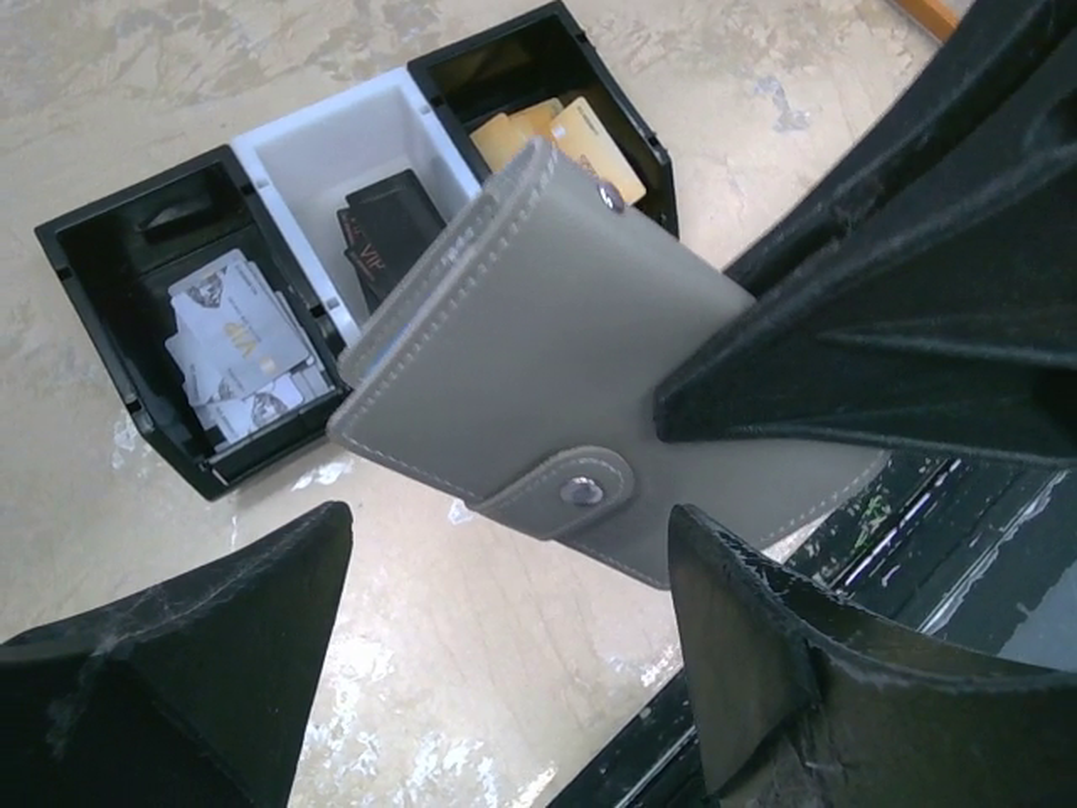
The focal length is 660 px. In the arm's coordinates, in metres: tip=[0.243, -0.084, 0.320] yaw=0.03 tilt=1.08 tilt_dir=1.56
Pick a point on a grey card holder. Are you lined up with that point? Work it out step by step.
Grey card holder: pixel (507, 369)
Where the gripper would land if lowered vertically: (510, 520)
Gap right in the image ≈ -0.002 m
Gap up in the image ≈ 0.026 m
Image right, in the arm's axes = (cos(yaw), sin(yaw)) = (cos(0.03), sin(0.03)) = (1.000, 0.030)
Image up, in the arm's axes = (-sin(yaw), cos(yaw)) = (-0.030, 1.000)
Move = gap right × image right + gap up × image up = -0.002 × (1.000, 0.030) + 0.026 × (-0.030, 1.000) = (-0.003, 0.026) m
New position = tip + move = (0.243, -0.084) + (-0.003, 0.026) = (0.240, -0.058) m
Distance to move = √((-0.003)² + 0.026²) = 0.026 m
Lined up (within 0.02 m)? 0.026 ≥ 0.02, so no
